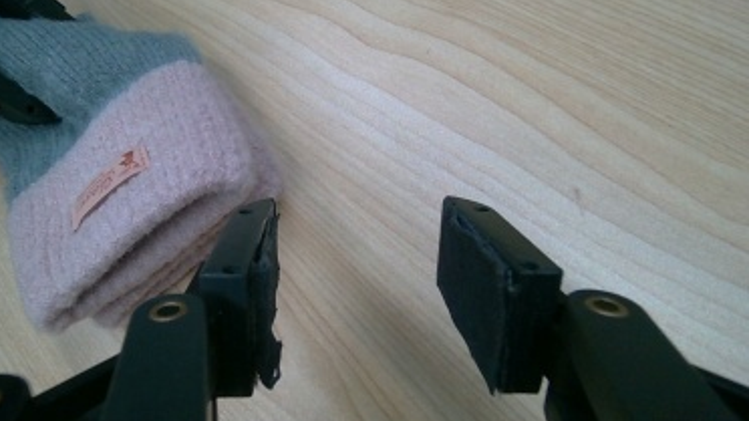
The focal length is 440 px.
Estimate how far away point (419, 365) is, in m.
0.130
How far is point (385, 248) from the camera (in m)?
0.145
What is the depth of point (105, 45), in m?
0.163
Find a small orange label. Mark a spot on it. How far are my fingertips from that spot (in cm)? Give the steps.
Where the fingertips would meet: at (356, 226), depth: about 11.2 cm
Small orange label: at (111, 186), depth: about 12.8 cm
Ahead = object depth - fingertip depth = 12.8 - 11.2 = 1.6 cm
Right of the fingertips: about -7.0 cm
Down from the fingertips: about -1.1 cm
Straight-line distance = sqrt(ahead^2 + right^2 + down^2) = sqrt(1.6^2 + (-7.0)^2 + (-1.1)^2) = 7.3 cm
